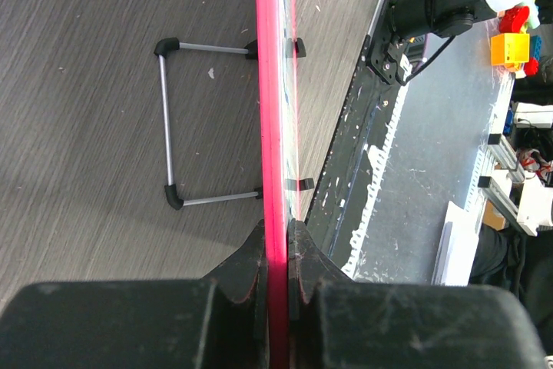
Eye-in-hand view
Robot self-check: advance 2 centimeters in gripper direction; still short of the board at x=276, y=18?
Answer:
No.
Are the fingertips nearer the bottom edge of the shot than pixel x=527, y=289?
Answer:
No.
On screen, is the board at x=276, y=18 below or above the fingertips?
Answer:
Above.
